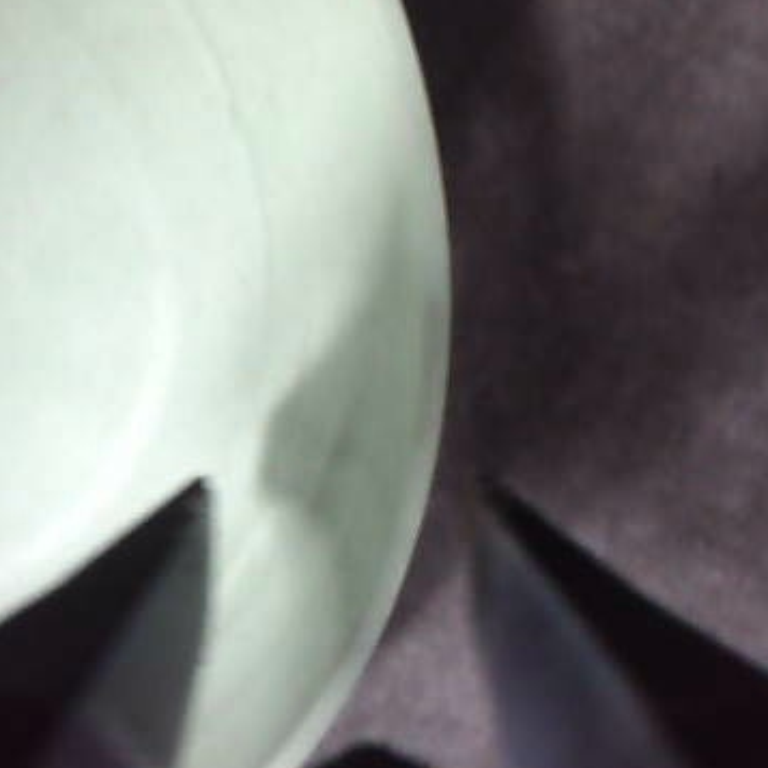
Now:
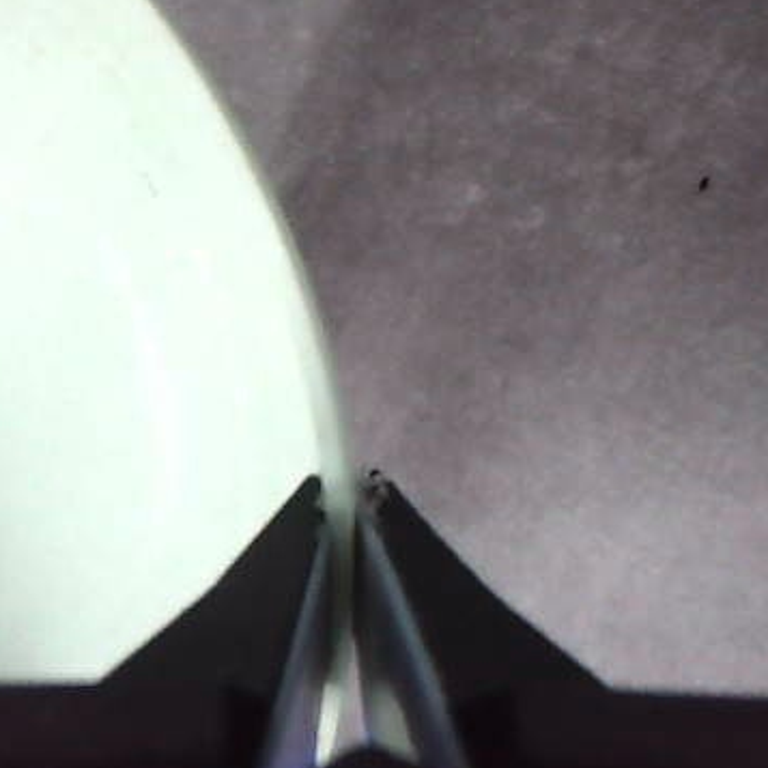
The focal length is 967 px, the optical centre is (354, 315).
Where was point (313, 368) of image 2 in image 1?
moved
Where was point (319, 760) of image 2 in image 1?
moved
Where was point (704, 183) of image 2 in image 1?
out of view
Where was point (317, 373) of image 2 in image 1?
moved
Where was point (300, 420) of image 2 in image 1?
moved
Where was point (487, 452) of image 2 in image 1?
out of view
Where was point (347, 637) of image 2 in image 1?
on the gripper
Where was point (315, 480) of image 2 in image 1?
on the gripper
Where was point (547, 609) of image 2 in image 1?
out of view
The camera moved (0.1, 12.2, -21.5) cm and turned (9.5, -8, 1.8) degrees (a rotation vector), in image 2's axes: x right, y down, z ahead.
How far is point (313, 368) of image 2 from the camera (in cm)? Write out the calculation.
Match in image 1: it moved, so can't triangulate
Depth by eye ~ 11.4 cm
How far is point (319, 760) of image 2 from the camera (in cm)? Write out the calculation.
Match in image 1: it moved, so can't triangulate
Depth by eye ~ 11.6 cm
